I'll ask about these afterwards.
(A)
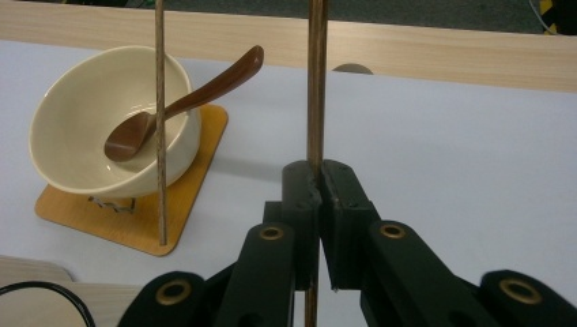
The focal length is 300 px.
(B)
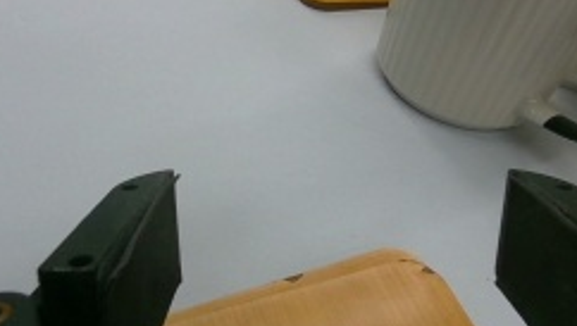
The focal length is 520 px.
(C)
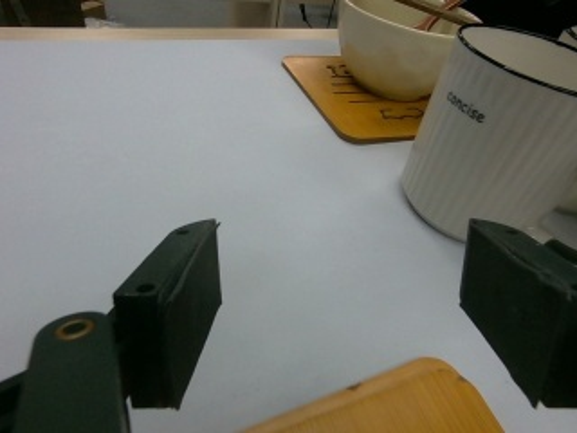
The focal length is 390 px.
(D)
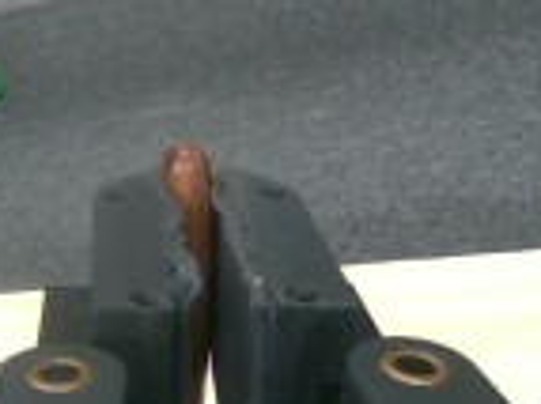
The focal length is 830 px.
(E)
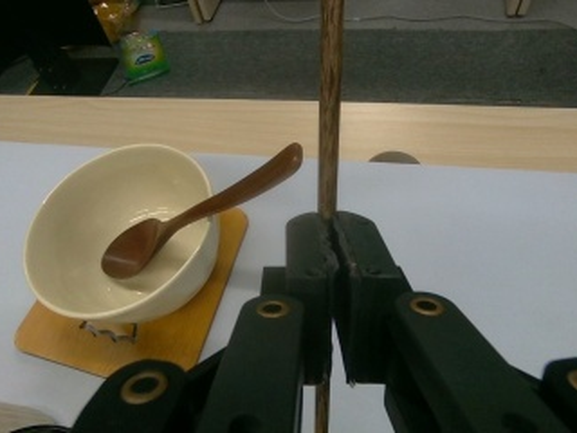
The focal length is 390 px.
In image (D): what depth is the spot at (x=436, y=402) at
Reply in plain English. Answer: I'd estimate 7.1 centimetres.
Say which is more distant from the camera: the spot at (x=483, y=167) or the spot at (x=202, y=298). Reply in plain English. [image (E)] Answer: It would be the spot at (x=483, y=167).
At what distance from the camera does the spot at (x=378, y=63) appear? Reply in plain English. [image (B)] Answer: About 25.2 centimetres.
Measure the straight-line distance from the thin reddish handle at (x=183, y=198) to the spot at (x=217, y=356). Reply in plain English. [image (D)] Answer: It's about 2.2 centimetres.
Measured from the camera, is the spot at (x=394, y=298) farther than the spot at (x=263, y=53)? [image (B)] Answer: No
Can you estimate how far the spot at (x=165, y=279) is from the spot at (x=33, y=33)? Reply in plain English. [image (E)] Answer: That's roughly 147.3 centimetres.
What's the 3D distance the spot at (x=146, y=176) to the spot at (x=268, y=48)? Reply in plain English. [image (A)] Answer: ~21.1 centimetres
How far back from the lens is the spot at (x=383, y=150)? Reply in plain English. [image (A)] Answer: Maybe 24.7 centimetres.
